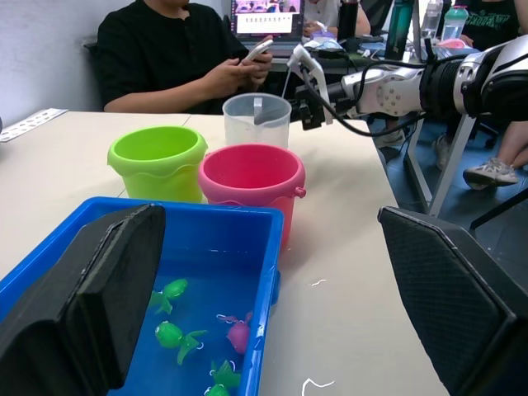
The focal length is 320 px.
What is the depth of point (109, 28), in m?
0.857
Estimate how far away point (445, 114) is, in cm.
39.0
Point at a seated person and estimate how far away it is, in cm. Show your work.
Pixel: (178, 53)
Edges: (95, 55), (271, 58)
Size in the image = sqrt((271 - 95)**2 + (58 - 55)**2) = 176 px
Physical size ~ 47.7 cm
Depth = focal length * physical size / size in the image = 320 * 47.7 / 176 = 86.7 cm
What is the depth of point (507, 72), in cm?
30.9
